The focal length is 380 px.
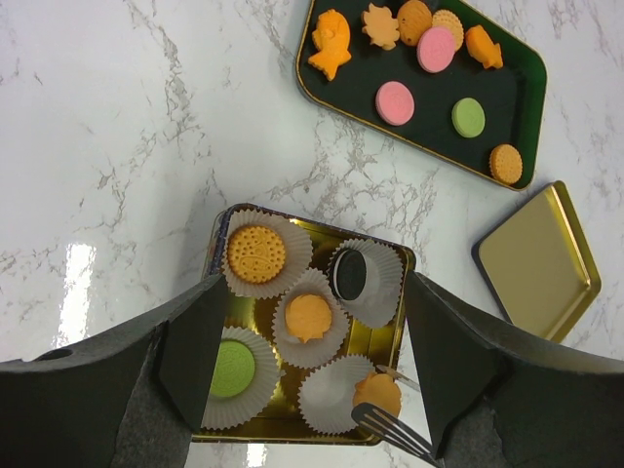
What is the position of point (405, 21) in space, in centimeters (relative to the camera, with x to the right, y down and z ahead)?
(9.0, -21.9, 38.8)

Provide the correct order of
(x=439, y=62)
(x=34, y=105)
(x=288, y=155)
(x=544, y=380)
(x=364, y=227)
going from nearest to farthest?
(x=544, y=380) → (x=34, y=105) → (x=288, y=155) → (x=364, y=227) → (x=439, y=62)

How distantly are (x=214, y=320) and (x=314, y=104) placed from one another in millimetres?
279

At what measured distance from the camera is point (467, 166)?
0.436 meters

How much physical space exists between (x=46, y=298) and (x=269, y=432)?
0.629 ft

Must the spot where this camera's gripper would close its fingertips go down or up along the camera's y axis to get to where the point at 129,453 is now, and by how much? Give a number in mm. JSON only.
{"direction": "down", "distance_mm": 25}

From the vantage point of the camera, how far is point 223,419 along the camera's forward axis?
0.940ft

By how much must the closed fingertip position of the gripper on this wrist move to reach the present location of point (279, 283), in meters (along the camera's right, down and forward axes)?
(-0.030, 0.021, 0.168)

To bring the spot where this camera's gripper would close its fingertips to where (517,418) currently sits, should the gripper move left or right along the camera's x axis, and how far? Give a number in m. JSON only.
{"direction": "right", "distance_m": 0.036}

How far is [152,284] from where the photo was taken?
0.299 metres

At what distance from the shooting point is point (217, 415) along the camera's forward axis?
28.8 cm

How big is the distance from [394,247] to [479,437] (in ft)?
0.876

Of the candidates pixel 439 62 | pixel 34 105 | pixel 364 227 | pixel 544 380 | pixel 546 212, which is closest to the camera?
pixel 544 380

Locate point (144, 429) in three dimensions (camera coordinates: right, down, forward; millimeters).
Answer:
(-37, 41, 81)

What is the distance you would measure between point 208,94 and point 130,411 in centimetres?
29.7

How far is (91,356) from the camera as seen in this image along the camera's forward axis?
73 mm

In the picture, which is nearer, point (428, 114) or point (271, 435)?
point (271, 435)

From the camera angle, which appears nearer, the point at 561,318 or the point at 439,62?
the point at 439,62

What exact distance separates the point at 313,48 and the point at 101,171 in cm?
21.7

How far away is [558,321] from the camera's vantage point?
0.497m

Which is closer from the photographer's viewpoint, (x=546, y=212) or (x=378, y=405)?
(x=378, y=405)

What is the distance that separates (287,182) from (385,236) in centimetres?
11.7

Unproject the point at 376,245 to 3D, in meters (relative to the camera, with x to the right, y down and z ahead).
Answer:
(0.053, 0.009, 0.344)

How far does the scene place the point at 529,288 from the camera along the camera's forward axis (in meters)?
0.478

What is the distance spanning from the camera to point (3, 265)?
0.260 m

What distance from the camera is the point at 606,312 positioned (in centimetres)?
54.5

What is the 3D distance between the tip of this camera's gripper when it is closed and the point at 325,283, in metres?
0.179
